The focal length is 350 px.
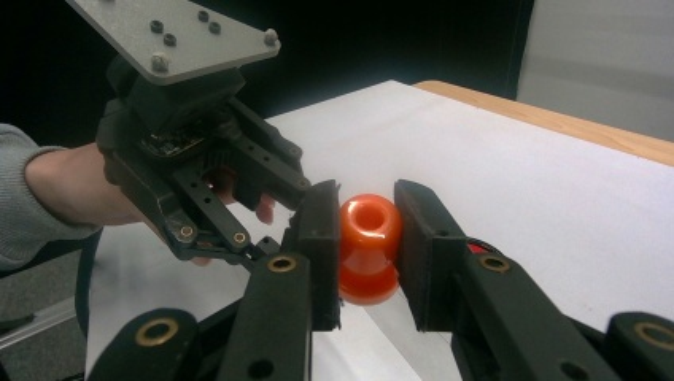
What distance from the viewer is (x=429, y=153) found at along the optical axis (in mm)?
401

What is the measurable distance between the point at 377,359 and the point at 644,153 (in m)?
0.395

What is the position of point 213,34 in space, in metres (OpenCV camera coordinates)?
(-0.047, -0.060, 0.131)

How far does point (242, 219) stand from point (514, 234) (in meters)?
0.242

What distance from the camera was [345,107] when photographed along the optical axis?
54.9 cm

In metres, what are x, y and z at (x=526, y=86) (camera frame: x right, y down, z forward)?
(0.921, -0.501, 1.660)

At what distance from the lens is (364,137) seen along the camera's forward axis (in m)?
0.455

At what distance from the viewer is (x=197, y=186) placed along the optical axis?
0.157 m

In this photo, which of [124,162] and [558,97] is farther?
[558,97]

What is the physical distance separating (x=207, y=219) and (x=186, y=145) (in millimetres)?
37

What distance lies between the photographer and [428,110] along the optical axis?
0.506 metres

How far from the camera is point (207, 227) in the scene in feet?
0.505

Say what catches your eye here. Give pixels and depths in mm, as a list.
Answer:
- orange stamp [367,246]: 92 mm

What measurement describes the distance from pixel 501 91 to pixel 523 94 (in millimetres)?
182

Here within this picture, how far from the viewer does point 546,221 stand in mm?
283

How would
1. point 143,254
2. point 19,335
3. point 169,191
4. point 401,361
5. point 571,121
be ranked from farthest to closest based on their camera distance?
1. point 19,335
2. point 571,121
3. point 143,254
4. point 401,361
5. point 169,191

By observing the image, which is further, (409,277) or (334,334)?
(334,334)

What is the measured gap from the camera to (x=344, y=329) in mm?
224
